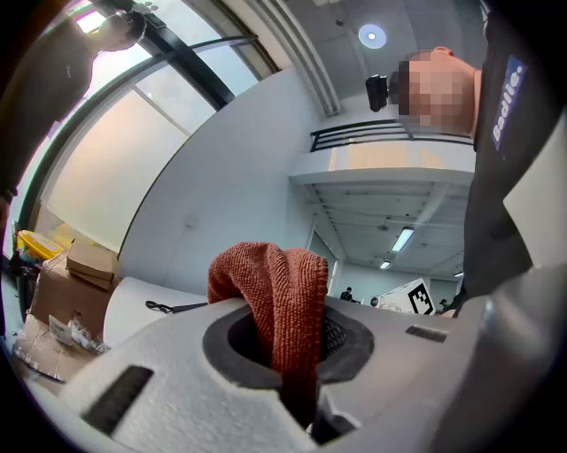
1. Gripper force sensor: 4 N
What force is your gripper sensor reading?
4 N.
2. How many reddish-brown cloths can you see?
Just one.
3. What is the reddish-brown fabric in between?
It is between the dark-tipped jaws of your gripper.
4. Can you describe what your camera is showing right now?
A reddish-brown cloth is held up close in the gripper, with a person in dark clothing on the right, cardboard boxes on the left, and a bright high-ceilinged room behind.
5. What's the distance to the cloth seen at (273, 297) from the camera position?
~0.07 m.
